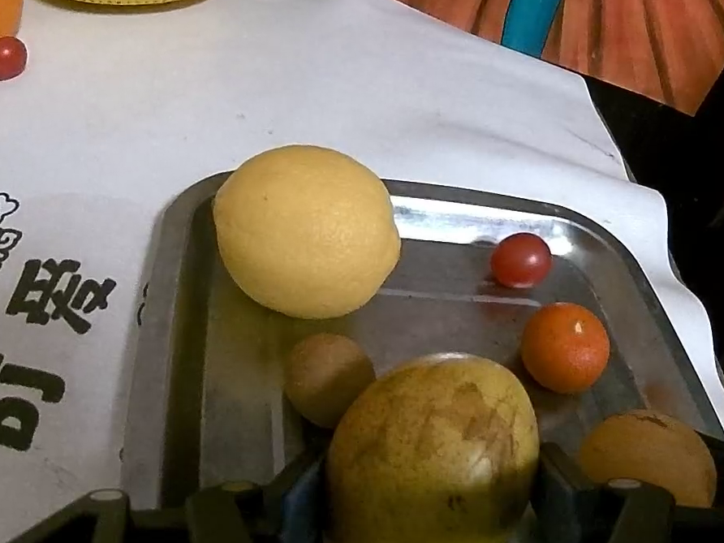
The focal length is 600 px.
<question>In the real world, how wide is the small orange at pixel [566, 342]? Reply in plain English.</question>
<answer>For the small orange at pixel [566, 342], the width is 0.033 meters.</answer>
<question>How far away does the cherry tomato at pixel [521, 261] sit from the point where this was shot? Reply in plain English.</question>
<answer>The camera sees the cherry tomato at pixel [521, 261] at a depth of 0.245 meters.</answer>
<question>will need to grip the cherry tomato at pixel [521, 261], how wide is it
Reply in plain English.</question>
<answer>The breadth of the cherry tomato at pixel [521, 261] is about 0.026 meters.</answer>
